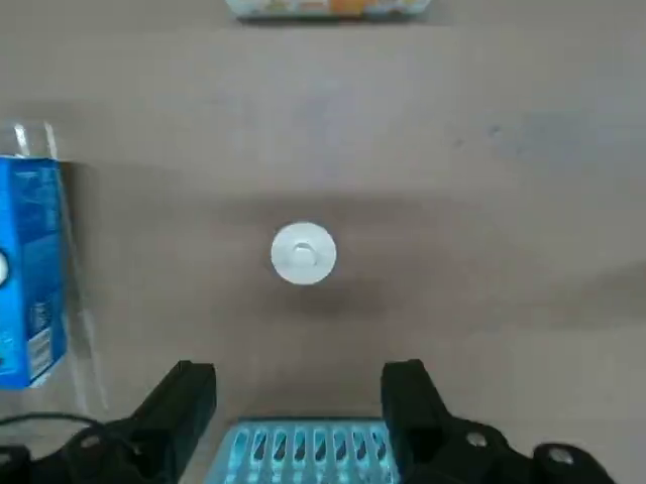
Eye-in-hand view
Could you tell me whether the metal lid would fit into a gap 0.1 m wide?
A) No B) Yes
B
